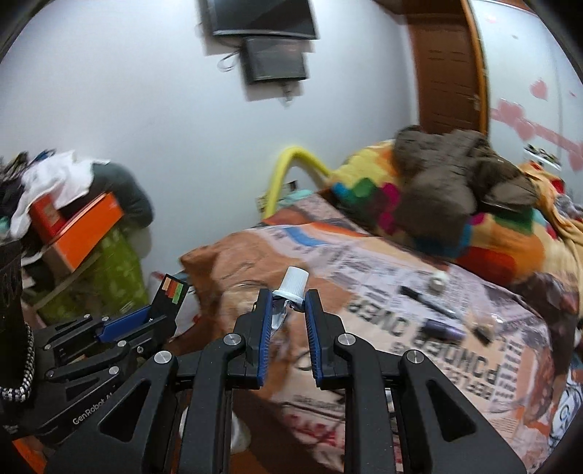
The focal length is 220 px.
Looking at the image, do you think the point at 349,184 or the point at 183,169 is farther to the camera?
the point at 183,169

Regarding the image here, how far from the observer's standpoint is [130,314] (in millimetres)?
142

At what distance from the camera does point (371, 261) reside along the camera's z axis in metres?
0.48

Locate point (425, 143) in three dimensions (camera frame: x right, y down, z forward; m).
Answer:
(0.430, -0.300, 0.540)

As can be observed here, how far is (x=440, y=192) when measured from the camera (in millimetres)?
390

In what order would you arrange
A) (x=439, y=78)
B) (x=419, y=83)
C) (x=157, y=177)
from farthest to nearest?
(x=419, y=83) > (x=439, y=78) > (x=157, y=177)

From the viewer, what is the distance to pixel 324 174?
5.052ft

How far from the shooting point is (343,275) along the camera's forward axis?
1.511 feet

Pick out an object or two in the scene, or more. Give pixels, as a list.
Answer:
- crumpled ointment tube (282, 314)

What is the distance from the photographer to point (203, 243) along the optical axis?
4.084 feet

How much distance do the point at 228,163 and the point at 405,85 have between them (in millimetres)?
2397

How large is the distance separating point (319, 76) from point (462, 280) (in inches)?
59.73

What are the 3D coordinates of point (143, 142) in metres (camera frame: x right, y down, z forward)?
(-0.660, -0.465, 0.827)

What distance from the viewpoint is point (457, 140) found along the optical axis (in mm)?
453

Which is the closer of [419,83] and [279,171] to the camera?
[279,171]

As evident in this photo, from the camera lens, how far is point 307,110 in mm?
1308

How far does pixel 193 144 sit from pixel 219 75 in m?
0.41

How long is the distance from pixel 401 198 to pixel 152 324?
0.54m
